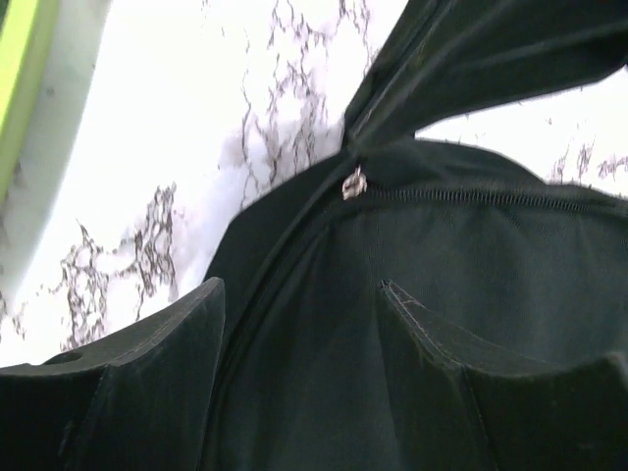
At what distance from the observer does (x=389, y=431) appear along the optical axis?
0.22 metres

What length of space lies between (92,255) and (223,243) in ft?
0.24

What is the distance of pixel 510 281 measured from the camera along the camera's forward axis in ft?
0.80

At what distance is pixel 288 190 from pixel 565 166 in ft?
0.81

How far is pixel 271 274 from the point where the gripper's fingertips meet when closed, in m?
0.07

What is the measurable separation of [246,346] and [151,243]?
0.279 ft

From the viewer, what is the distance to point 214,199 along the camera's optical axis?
241mm

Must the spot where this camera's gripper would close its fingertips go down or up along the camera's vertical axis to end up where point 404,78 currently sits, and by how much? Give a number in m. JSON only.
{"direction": "up", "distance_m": 0.064}

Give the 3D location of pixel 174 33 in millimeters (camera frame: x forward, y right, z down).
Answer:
(232, -87, -126)

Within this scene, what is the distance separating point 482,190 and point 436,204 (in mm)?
32

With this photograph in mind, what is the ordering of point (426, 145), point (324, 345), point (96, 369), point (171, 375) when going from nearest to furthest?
point (96, 369) → point (171, 375) → point (324, 345) → point (426, 145)

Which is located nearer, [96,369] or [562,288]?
[96,369]

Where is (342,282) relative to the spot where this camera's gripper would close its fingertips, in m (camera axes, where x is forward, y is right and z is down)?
(0.080, 0.022, 0.006)

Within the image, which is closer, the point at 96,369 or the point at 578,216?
the point at 96,369

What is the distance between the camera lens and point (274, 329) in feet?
0.72

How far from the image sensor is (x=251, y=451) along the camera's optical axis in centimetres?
20.7

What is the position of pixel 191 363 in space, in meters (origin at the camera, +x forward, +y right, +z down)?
(0.108, -0.035, 0.035)

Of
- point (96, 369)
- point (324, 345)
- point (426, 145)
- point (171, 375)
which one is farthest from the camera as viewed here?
point (426, 145)

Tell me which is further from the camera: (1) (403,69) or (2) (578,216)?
(2) (578,216)

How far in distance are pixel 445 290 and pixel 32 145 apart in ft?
0.83

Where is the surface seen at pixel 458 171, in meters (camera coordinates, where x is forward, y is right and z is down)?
(0.253, 0.094, -0.046)

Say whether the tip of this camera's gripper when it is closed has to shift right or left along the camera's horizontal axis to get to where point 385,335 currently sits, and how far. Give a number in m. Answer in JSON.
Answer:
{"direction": "right", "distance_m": 0.029}

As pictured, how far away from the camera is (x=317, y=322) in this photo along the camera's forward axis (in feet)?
0.74

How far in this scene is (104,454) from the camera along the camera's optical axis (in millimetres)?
68

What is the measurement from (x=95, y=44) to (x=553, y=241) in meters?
0.31

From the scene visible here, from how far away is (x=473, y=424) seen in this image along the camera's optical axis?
2.28 inches

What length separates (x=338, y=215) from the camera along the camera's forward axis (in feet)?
0.77
